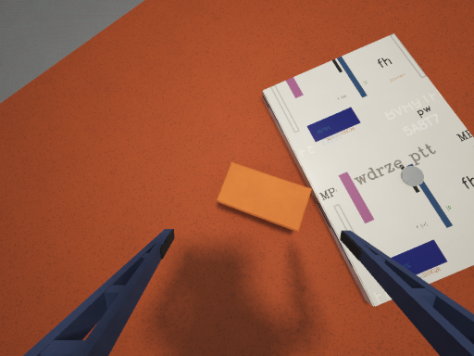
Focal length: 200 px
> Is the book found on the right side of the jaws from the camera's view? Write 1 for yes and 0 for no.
1
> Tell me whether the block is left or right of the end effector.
Right
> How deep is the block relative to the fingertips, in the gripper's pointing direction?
Approx. 8.7cm
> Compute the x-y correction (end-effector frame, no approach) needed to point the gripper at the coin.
15.8cm right; 0.8cm up
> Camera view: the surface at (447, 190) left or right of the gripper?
Right
